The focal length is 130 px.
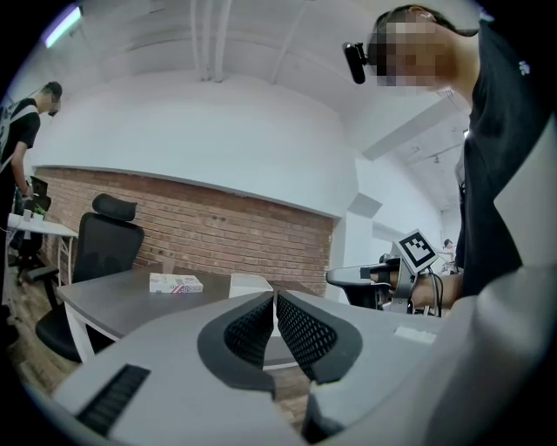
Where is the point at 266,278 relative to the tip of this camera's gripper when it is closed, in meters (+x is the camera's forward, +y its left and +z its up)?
(0.971, 0.111, -0.420)

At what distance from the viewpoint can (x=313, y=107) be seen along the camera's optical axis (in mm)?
1437

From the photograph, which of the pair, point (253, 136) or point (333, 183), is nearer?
point (253, 136)

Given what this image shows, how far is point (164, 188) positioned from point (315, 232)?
1.458 m

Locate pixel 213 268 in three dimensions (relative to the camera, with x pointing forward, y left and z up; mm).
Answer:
(960, 519, -363)

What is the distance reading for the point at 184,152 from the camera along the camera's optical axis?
873 mm

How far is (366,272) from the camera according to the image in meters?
0.185

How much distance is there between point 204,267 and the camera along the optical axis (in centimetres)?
93.7

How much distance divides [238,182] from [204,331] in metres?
1.045

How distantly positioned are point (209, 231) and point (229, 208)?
0.249 meters

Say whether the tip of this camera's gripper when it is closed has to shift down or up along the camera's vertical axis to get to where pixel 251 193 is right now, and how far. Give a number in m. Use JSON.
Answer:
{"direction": "up", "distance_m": 0.289}

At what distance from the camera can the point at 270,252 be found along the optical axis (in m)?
1.124

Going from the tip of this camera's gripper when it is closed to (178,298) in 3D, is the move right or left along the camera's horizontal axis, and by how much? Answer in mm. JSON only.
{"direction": "left", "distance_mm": 444}

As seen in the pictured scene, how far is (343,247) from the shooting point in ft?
3.838

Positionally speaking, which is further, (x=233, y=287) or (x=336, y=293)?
(x=336, y=293)

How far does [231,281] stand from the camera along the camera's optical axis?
0.628 meters

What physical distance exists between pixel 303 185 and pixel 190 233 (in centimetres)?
104.8

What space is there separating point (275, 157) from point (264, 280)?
1018 millimetres

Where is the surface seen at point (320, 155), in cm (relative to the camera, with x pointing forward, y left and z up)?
(129.0, -45.2, 73.3)

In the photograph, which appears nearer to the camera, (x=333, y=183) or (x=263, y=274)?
(x=263, y=274)

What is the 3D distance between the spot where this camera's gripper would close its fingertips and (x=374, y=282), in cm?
16.7

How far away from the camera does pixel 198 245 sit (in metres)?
0.950

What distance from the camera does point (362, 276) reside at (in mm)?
186

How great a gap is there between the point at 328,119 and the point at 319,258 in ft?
5.947

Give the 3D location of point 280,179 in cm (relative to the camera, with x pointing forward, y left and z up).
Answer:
(110.0, -1.7, 38.4)
